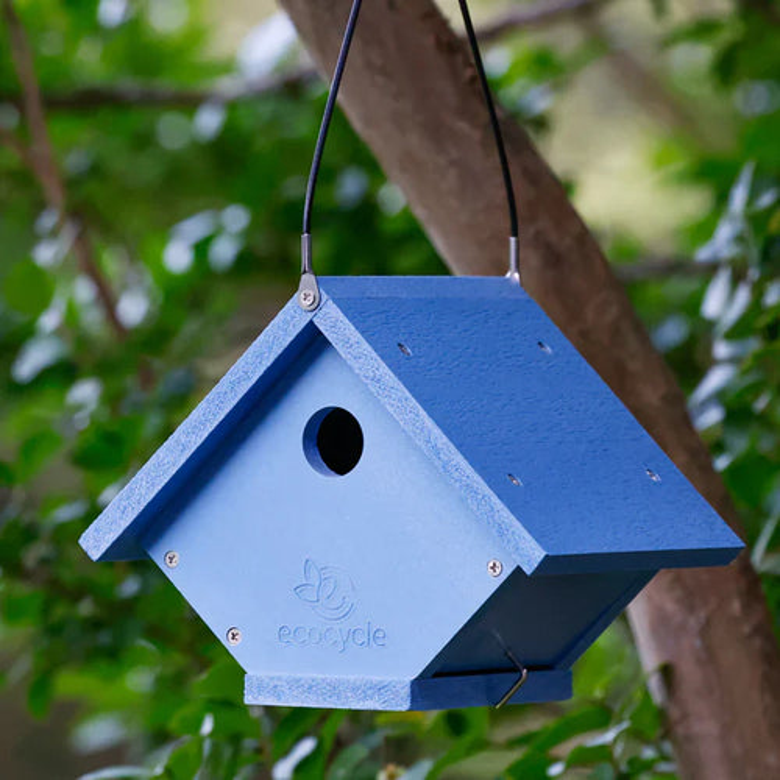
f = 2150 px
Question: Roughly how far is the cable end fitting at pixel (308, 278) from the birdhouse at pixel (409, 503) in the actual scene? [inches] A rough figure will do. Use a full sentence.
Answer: The distance separating the cable end fitting at pixel (308, 278) and the birdhouse at pixel (409, 503) is roughly 4 inches.

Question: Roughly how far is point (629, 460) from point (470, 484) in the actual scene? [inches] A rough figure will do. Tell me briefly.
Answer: The distance separating point (629, 460) and point (470, 484) is roughly 3 inches.

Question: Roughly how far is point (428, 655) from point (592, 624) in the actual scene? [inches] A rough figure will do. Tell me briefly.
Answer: The distance separating point (428, 655) and point (592, 624) is roughly 4 inches.

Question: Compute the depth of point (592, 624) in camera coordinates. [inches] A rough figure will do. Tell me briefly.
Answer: The z-distance from the camera to point (592, 624) is 37 inches.

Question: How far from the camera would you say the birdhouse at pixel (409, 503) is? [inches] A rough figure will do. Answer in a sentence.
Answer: The distance between the camera and the birdhouse at pixel (409, 503) comes out to 34 inches.

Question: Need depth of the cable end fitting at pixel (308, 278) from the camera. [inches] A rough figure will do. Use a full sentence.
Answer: From the viewpoint of this photo, the cable end fitting at pixel (308, 278) is 34 inches away.

